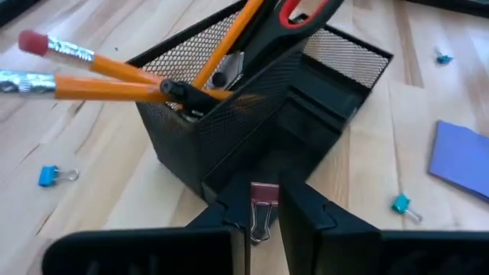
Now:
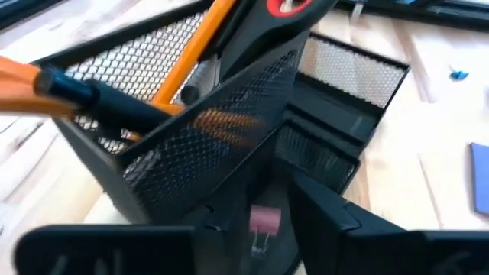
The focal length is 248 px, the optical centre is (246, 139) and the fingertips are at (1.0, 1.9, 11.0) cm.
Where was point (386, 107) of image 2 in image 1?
[371, 88]
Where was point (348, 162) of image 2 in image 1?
[335, 132]
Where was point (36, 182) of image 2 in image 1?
[97, 140]
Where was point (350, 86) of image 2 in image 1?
[344, 68]
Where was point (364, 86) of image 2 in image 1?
[356, 69]
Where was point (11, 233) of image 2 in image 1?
[84, 176]
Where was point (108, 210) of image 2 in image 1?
[152, 162]
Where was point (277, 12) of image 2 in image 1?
[286, 25]
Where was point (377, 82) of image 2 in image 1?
[366, 67]
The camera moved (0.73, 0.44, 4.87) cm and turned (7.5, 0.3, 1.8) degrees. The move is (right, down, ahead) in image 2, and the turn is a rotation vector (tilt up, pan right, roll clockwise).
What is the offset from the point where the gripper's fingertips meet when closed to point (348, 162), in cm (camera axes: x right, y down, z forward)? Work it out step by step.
Same point in image 1: (335, 132)
Lens distortion: small
Corrected for the turn = (335, 132) rotated by (-7.5, -0.3, -1.8) degrees = (334, 162)
Disparity in x = 334 − 348 = -14 px
Pixels from centre = 334 − 246 = 88 px
Depth = (focal length × move right − pixels from centre × move ahead) ÷ disparity = (248 × 0.73 − 88 × 4.87) ÷ (-14) = (181.04 − 428.56) ÷ (-14) = -247.52 ÷ (-14) = 17.7 cm
Right of the camera = (x − centre x) × depth ÷ focal length = (348 − 246) × 17.7 ÷ 248 = 7.3 cm
Down from the camera = (y − centre y) × depth ÷ focal length = (162 − 139) × 17.7 ÷ 248 = 1.6 cm
Offset = (right, down, depth) − fingertips = (7.3, 1.6, 17.7) − (1.0, 1.9, 11.0) = (6.3, -0.3, 6.7) cm
Between the fingers? no
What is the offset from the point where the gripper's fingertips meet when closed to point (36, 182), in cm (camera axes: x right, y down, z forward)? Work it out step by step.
Same point in image 1: (97, 140)
Lens distortion: small
Corrected for the turn = (97, 140) rotated by (-7.5, -0.3, -1.8) degrees = (94, 178)
Disparity in x = 94 − 36 = 58 px
Pixels from centre = 94 − 246 = -152 px
Depth = (focal length × move right − pixels from centre × move ahead) ÷ disparity = (248 × 0.73 − (-152) × 4.87) ÷ 58 = (181.04 − (-740.24)) ÷ 58 = 921.28 ÷ 58 = 15.9 cm
Right of the camera = (x − centre x) × depth ÷ focal length = (36 − 246) × 15.9 ÷ 248 = -13.5 cm
Down from the camera = (y − centre y) × depth ÷ focal length = (182 − 139) × 15.9 ÷ 248 = 2.8 cm
Offset = (right, down, depth) − fingertips = (-13.5, 2.8, 15.9) − (1.0, 1.9, 11.0) = (-14.5, 0.9, 4.9) cm
Between the fingers? no
